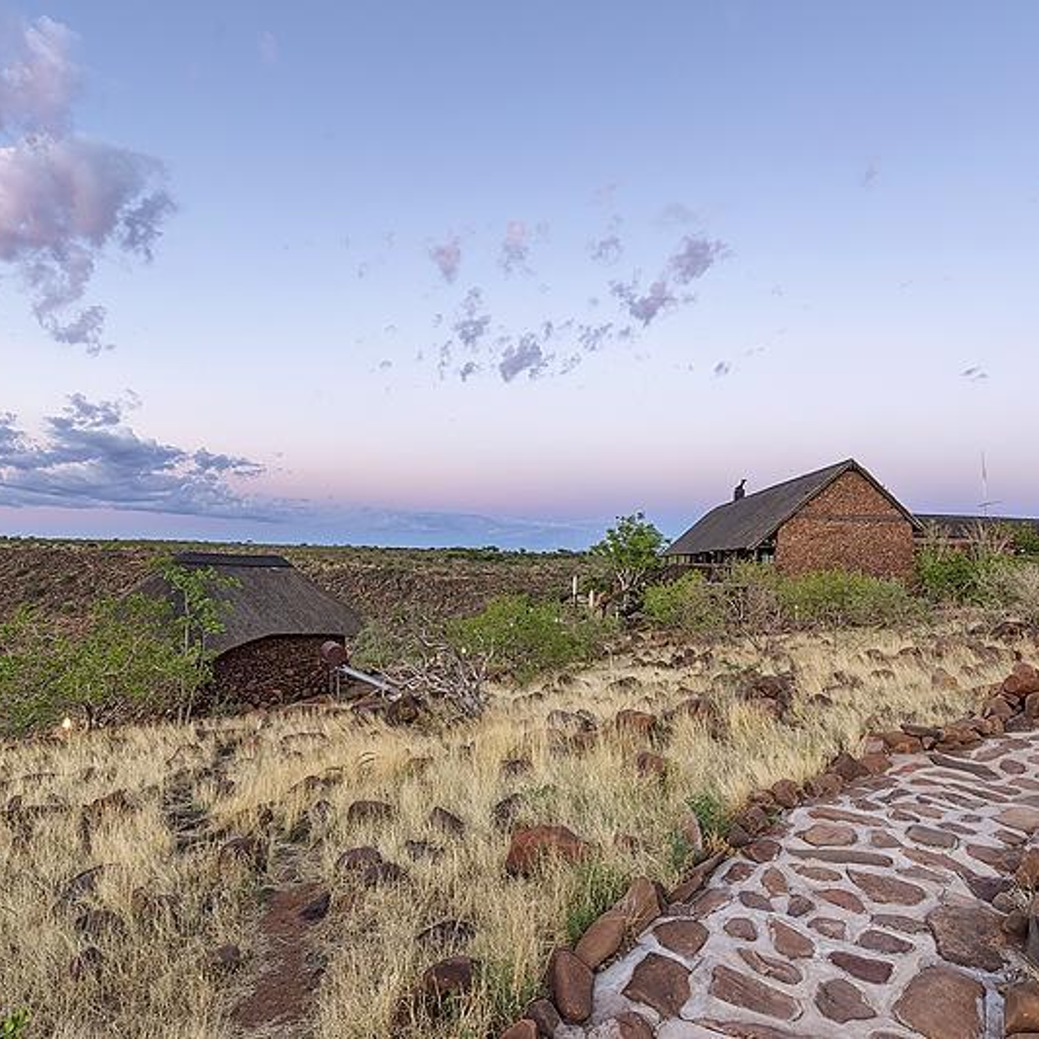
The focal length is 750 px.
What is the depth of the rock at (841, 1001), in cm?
348.0
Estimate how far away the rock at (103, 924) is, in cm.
471.3
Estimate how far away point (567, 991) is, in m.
3.447
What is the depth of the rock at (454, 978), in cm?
353.9
